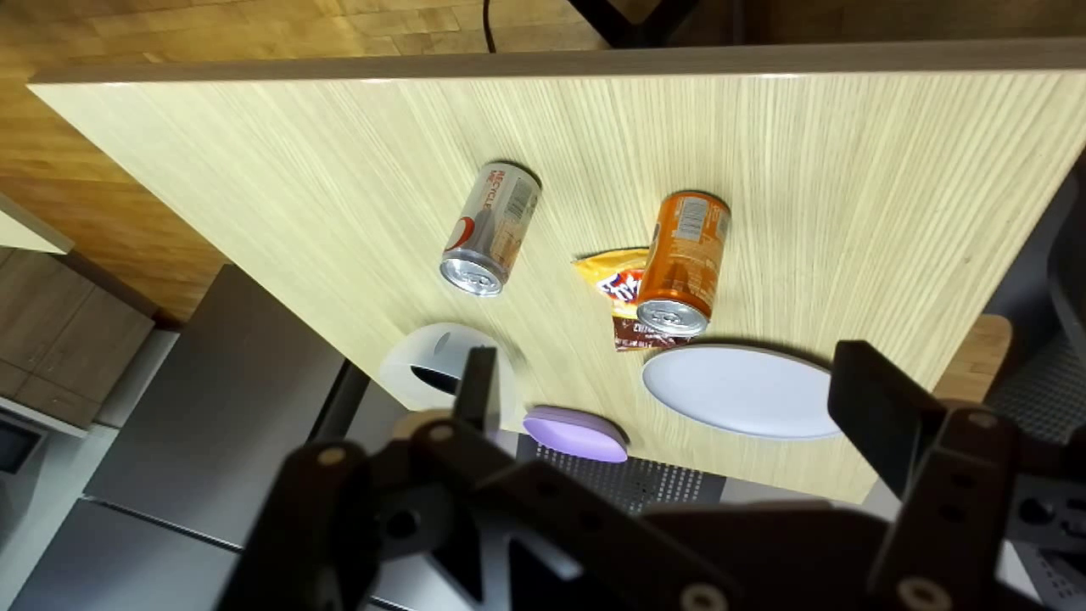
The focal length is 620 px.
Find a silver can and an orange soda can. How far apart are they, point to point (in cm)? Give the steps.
Silver can: at (495, 217), depth ≈ 47.3 cm
Orange soda can: at (676, 294), depth ≈ 43.5 cm
Offset across the image ≈ 14.2 cm
Depth offset = 47.3 − 43.5 = 3.8 cm
Distance = √(offset across the image² + depth offset²) = √(14.2² + 3.8²) = 14.7 cm
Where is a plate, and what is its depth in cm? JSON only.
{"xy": [748, 389], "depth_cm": 73.9}
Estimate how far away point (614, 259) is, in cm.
57.2
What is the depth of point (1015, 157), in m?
0.363
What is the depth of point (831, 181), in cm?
41.9
